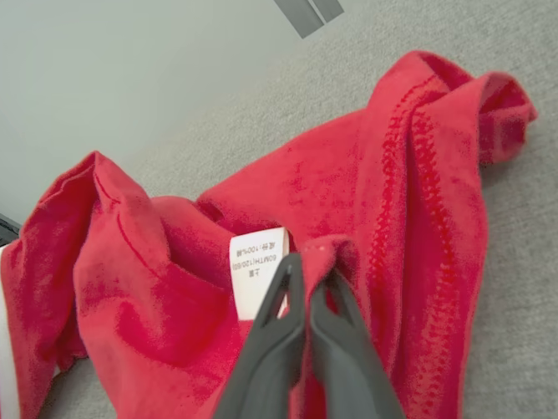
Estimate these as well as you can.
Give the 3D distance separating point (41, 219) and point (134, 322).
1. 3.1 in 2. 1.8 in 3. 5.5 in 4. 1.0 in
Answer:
1. 3.1 in
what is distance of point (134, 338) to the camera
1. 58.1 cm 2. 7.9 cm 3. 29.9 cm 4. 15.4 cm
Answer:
4. 15.4 cm
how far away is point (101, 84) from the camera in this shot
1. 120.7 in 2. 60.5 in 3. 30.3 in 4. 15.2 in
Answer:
3. 30.3 in
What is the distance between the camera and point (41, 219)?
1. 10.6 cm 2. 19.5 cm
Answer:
2. 19.5 cm
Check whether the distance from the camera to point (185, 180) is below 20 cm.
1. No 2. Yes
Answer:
1. No
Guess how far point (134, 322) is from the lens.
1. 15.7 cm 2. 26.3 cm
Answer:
1. 15.7 cm
